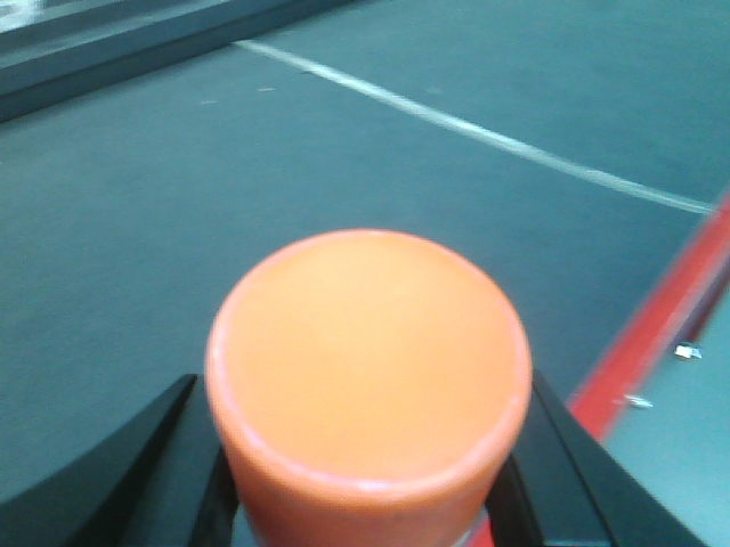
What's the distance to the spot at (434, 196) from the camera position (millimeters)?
~727 millimeters.
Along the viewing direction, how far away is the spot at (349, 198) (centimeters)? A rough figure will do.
~73 centimeters.
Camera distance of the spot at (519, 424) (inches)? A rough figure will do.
~3 inches.
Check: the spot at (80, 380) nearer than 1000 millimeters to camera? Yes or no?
Yes.
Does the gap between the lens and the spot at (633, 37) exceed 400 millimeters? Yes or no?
Yes.
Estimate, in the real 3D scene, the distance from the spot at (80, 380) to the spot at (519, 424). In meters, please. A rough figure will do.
~0.52 meters.
